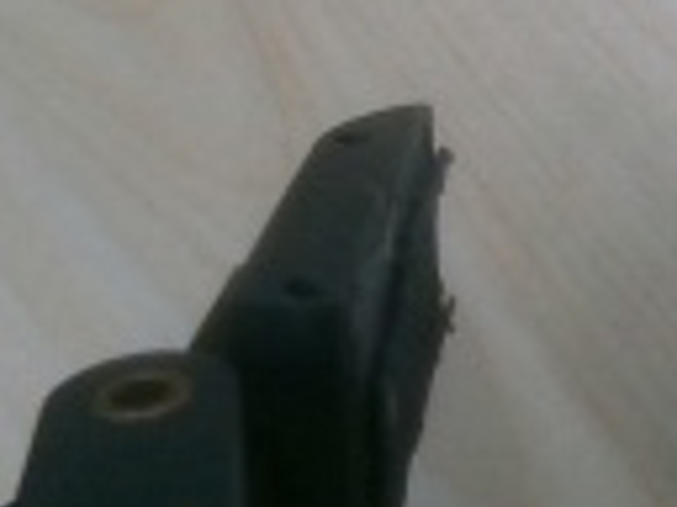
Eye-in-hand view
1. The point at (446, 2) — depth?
135 millimetres
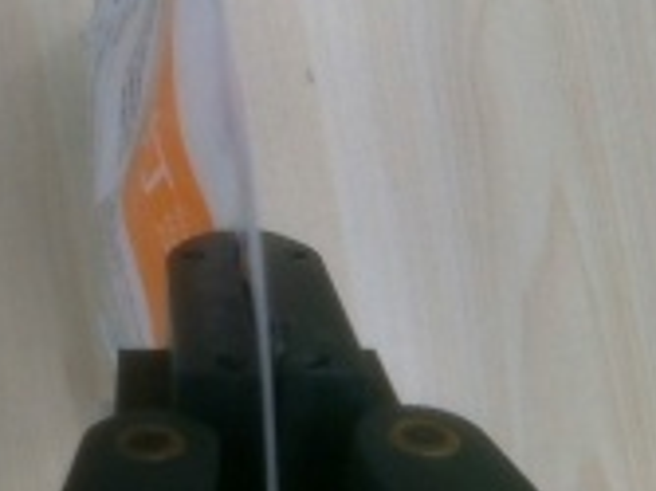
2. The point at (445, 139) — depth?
280 millimetres
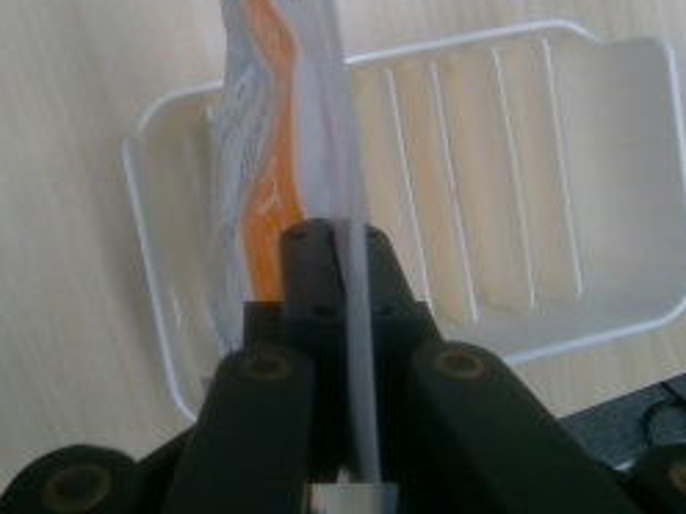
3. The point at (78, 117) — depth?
297 millimetres
